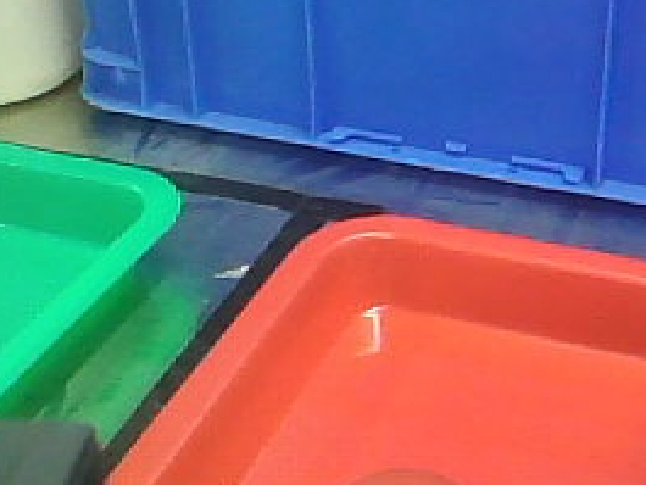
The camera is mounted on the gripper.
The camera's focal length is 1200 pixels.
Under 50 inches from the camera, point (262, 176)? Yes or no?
yes

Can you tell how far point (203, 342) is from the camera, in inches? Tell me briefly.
From the lens, point (203, 342) is about 18.3 inches away.

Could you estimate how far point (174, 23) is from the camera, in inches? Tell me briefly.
The camera is separated from point (174, 23) by 22.7 inches.

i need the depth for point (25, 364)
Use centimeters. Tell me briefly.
Point (25, 364) sits 41.0 centimeters from the camera.

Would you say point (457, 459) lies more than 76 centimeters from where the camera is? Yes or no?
no

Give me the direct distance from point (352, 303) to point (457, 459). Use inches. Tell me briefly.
In the real scene, point (352, 303) and point (457, 459) are separated by 3.4 inches, point to point.

